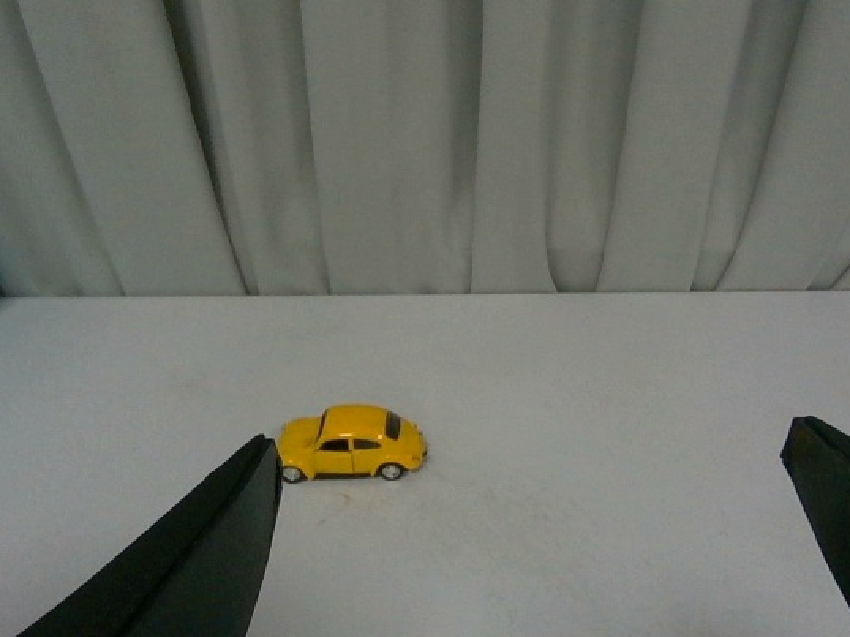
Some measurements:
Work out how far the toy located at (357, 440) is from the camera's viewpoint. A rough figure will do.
414 mm from the camera.
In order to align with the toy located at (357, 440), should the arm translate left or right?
I'd say left.
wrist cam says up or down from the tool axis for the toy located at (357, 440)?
It has to go down to point at the toy located at (357, 440).
